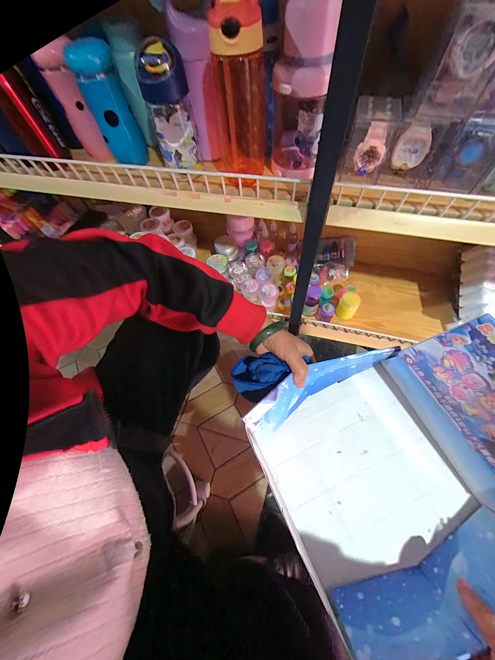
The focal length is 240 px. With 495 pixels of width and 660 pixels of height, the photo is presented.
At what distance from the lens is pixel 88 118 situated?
0.44 meters

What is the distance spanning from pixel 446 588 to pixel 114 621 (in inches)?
14.85

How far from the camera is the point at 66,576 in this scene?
17.3cm

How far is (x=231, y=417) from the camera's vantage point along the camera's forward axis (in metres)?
0.72

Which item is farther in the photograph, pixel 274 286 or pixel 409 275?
pixel 409 275

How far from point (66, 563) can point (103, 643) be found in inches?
2.18

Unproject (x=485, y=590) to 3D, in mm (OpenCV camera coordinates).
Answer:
(272, 297, 272)

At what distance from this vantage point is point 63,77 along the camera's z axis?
39.8 centimetres

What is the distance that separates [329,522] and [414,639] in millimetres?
122

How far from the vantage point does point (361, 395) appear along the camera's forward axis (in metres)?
0.40

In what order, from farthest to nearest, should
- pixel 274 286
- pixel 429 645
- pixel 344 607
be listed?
1. pixel 274 286
2. pixel 344 607
3. pixel 429 645

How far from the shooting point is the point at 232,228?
0.74m

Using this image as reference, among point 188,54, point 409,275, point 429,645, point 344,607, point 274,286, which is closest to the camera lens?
point 429,645

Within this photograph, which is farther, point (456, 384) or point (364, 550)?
point (364, 550)

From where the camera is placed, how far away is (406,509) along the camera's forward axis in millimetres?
349

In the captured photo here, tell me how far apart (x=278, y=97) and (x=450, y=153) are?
0.26 metres

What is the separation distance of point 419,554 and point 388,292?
0.65 m

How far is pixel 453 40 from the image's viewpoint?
25.1 cm

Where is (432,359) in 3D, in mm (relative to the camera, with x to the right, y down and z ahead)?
(223, 36, 288)

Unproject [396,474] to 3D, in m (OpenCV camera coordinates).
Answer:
(0.228, 0.222, 0.365)

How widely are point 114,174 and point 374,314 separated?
0.75 meters

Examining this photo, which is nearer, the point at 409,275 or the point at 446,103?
the point at 446,103

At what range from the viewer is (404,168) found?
371mm
